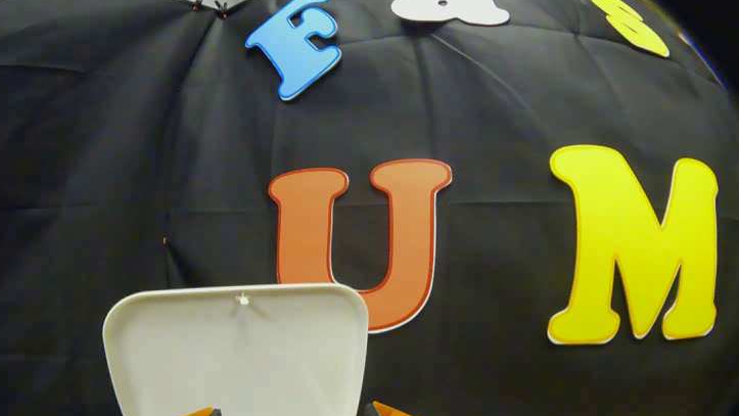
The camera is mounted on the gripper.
Input: How far is the point at <371, 272> from where the picture was taken?
Output: 496 millimetres
Input: Of the point at <363, 114> and the point at <269, 368>, which has the smaller depth?
Output: the point at <269, 368>
Input: Say the depth of the point at <128, 291>.
Output: 537 millimetres
Input: Tell me how far into the scene the point at <59, 292> sits, measured from the camera.
Output: 419 millimetres
Input: how far between the point at <187, 252> and the point at <59, 292>
Output: 311 millimetres
Input: Could you tell me how far apart the point at <137, 64> and the point at <128, 291> really are?
Output: 645 millimetres
Input: How far does the point at <187, 252> lie from the point of view of this shot?
Output: 611 millimetres
